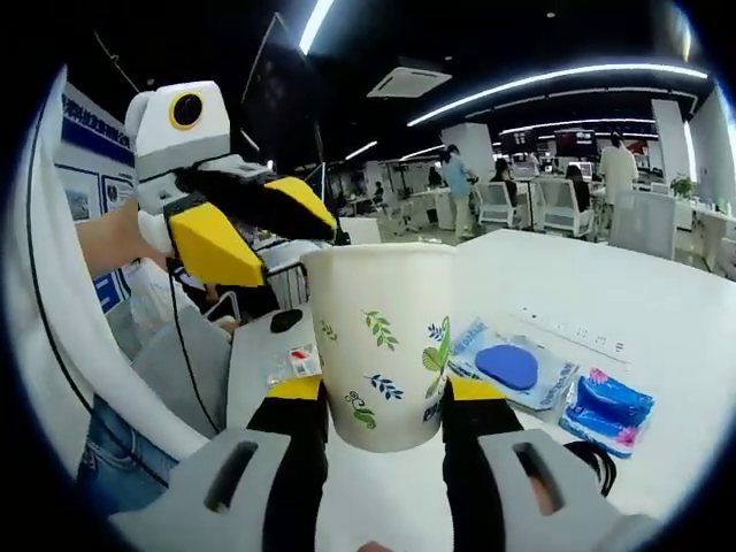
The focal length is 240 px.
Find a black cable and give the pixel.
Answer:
(598,460)

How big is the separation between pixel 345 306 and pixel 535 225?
12.977 feet

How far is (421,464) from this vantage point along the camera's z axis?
208 mm

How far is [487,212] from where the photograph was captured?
112.13 inches

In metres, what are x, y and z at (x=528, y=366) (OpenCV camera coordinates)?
(0.217, 0.143, 0.288)

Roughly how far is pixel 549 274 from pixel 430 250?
644mm

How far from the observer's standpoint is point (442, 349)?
0.08 metres

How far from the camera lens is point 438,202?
437.6 cm

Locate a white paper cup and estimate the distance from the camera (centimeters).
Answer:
(386, 339), 7.5 centimeters

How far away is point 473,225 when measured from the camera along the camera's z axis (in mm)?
3638

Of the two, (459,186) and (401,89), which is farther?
(459,186)

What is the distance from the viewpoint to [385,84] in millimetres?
2562

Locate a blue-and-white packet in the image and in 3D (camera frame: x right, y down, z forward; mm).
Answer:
[512,367], at (194, 145, 299)

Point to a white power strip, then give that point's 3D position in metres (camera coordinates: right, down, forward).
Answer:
[570,328], at (0.353, 0.110, 0.339)

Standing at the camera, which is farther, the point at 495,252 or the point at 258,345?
the point at 495,252

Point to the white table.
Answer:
[657,276]

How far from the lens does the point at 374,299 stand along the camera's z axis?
0.07 m

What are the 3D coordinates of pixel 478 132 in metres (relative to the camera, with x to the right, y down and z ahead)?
(2.360, -3.265, 4.826)

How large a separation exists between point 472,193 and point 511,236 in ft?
9.31

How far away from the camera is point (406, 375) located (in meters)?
0.08

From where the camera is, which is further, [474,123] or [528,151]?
[474,123]

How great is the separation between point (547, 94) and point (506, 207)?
3.42 m
